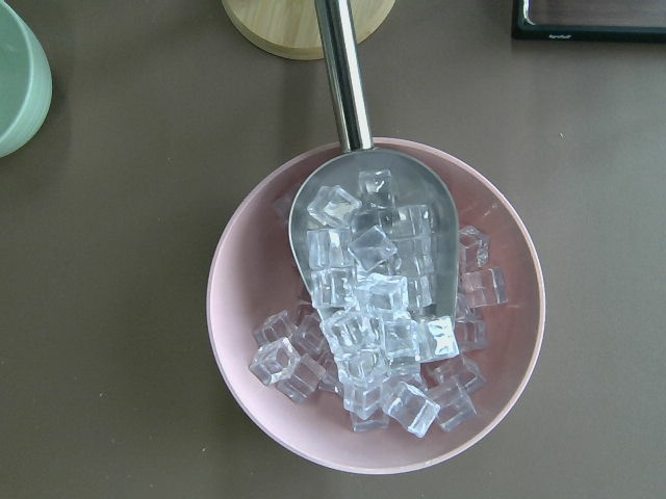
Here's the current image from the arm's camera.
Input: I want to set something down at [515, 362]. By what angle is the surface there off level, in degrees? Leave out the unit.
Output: 80
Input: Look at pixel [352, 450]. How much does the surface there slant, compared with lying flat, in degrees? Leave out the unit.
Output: 77
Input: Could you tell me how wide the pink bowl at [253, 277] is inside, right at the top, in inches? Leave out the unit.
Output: 7
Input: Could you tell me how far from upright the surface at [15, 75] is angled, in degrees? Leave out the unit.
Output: 75
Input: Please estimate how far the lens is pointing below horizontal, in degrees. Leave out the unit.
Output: 85
